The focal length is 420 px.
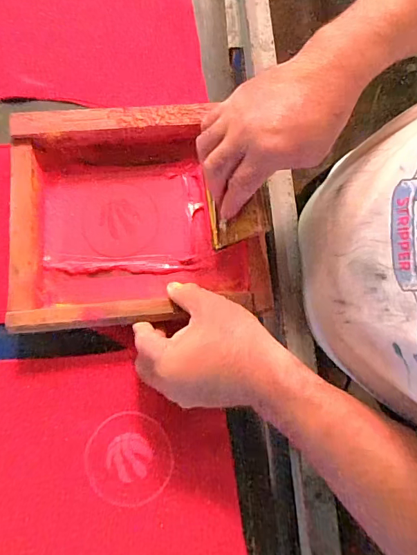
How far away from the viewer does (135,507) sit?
47.4 centimetres

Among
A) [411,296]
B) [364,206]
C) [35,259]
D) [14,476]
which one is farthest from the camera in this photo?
[14,476]

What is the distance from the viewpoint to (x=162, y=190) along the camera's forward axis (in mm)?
470

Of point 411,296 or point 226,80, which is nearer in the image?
point 411,296

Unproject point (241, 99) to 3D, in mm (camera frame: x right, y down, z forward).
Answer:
(28, -156, 330)

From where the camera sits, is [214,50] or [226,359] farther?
[214,50]

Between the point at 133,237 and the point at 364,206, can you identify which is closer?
the point at 364,206

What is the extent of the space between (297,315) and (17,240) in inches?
12.17

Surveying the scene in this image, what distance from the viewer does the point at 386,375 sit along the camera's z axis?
351 mm

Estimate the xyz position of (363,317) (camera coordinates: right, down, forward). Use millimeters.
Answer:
(129, 25, 359)

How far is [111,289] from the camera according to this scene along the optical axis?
0.469m

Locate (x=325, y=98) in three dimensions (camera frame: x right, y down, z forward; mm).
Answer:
(94, -147, 308)

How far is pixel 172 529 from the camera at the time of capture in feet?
1.552

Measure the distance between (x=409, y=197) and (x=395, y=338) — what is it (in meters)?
0.106

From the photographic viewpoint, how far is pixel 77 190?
1.514 feet

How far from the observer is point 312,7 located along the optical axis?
60.44 inches

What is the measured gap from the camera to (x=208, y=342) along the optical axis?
37.7 cm

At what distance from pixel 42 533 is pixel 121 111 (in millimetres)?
432

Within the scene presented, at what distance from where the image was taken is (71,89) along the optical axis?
475 mm

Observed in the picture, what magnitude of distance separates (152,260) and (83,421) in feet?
0.584

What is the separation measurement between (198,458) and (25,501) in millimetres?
178

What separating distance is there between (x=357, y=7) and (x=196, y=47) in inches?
9.45

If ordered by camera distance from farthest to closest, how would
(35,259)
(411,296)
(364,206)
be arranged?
(35,259)
(364,206)
(411,296)
